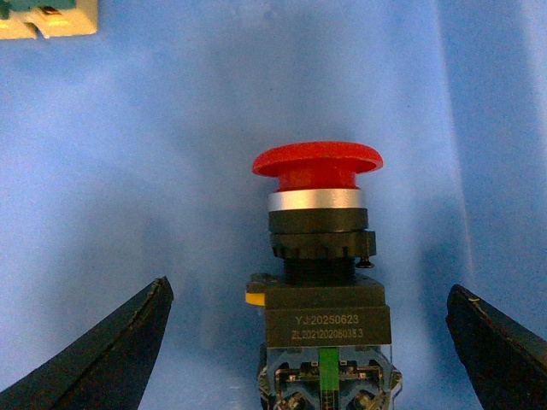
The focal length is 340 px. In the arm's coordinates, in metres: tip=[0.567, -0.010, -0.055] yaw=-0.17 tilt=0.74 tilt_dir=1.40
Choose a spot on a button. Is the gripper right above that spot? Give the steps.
Button: at (319, 247)
Spot straight below the gripper: (303, 281)
Gap right in the image ≈ 0.003 m
Gap up in the image ≈ 0.009 m
Image right, in the arm's axes = (cos(yaw), sin(yaw)) = (cos(-0.17), sin(-0.17)) = (0.986, -0.169)
Image up, in the arm's axes = (-sin(yaw), cos(yaw)) = (0.169, 0.986)
Move = gap right · image right + gap up · image up = 0.003 · (0.986, -0.169) + 0.009 · (0.169, 0.986) = (0.004, 0.008) m
Goal = tip + move = (0.567, -0.010) + (0.004, 0.008) = (0.571, -0.002) m
Distance to move = √(0.004² + 0.008²) = 0.009 m
Lined up (within 0.02 m)? 0.009 < 0.02, so yes
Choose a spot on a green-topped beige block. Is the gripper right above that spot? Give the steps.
Green-topped beige block: at (48, 17)
Spot straight below the gripper: (303, 281)
Gap right in the image ≈ -0.088 m
Gap up in the image ≈ 0.088 m
Image right, in the arm's axes = (cos(yaw), sin(yaw)) = (cos(-0.17), sin(-0.17)) = (0.986, -0.169)
Image up, in the arm's axes = (-sin(yaw), cos(yaw)) = (0.169, 0.986)
Move = gap right · image right + gap up · image up = -0.088 · (0.986, -0.169) + 0.088 · (0.169, 0.986) = (-0.072, 0.102) m
Goal = tip + move = (0.567, -0.010) + (-0.072, 0.102) = (0.495, 0.092) m
Distance to move = √((-0.072)² + 0.102²) = 0.125 m
Lined up (within 0.02 m)? 0.125 ≥ 0.02, so no
